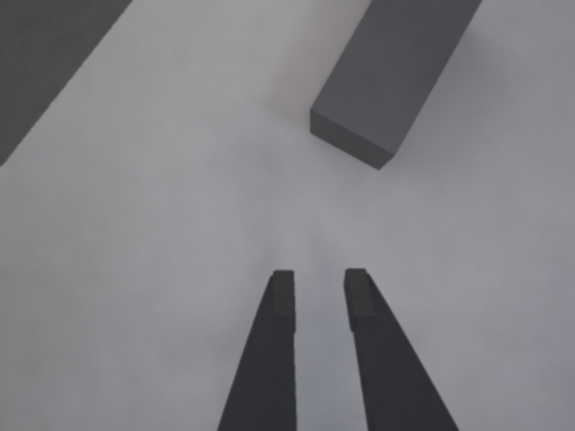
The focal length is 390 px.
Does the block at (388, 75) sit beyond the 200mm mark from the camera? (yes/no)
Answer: yes
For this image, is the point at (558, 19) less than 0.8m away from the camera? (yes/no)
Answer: yes
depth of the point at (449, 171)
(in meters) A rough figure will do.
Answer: 0.31m
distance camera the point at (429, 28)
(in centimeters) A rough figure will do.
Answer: 25cm
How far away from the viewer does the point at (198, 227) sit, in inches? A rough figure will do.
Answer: 12in
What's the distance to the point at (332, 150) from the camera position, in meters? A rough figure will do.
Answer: 0.31m
